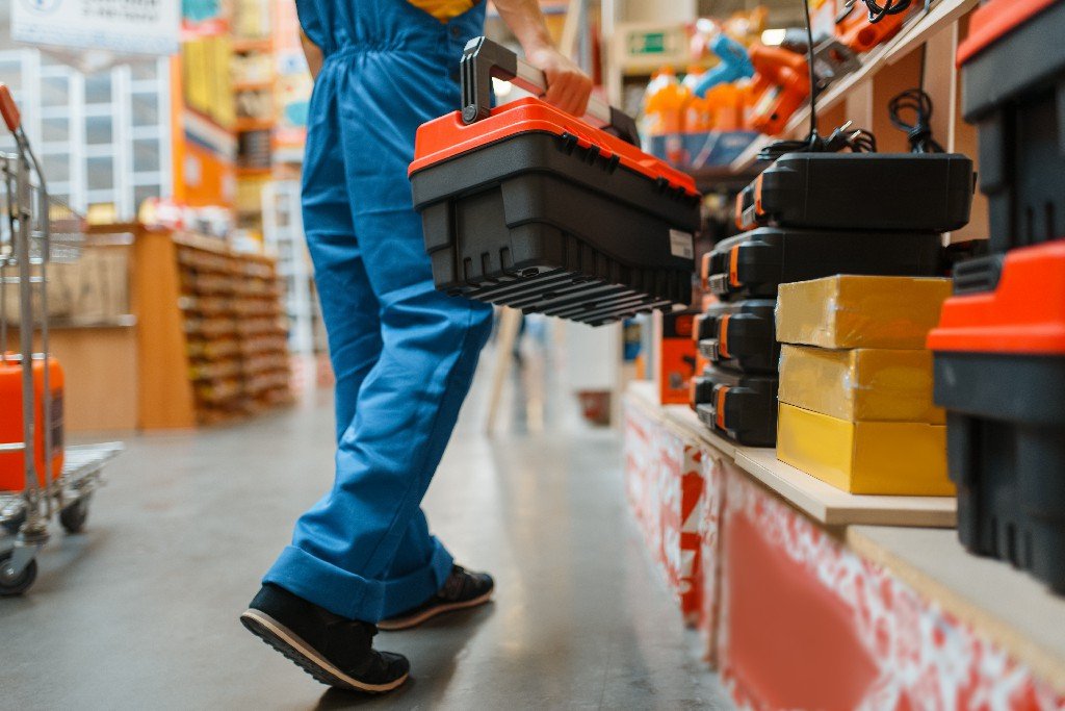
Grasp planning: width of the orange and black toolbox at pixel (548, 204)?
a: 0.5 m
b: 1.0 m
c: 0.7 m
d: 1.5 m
a: 0.5 m
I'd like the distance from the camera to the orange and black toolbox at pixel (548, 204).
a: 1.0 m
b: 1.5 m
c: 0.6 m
b: 1.5 m
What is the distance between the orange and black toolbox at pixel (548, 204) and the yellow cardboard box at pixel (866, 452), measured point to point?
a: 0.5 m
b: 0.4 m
a: 0.5 m
